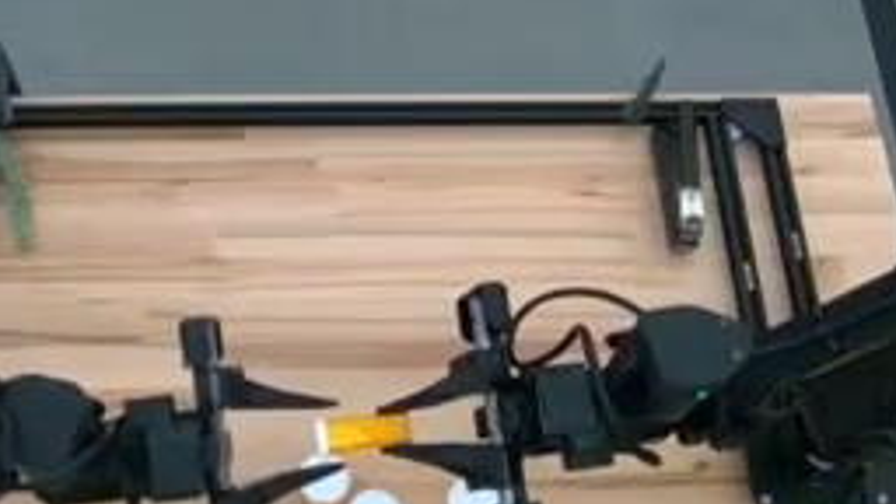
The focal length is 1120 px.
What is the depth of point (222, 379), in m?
0.753
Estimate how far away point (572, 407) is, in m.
0.692
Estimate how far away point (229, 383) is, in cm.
73.8
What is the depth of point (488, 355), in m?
0.753
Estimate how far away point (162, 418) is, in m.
0.689
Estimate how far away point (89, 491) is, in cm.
75.0
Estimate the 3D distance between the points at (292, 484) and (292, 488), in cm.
0.2
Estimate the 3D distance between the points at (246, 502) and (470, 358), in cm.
17.7
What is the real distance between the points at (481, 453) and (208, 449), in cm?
18.4
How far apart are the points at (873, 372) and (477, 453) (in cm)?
36.1
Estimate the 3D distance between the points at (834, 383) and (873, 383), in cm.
2.8
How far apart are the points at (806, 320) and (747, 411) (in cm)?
7.3
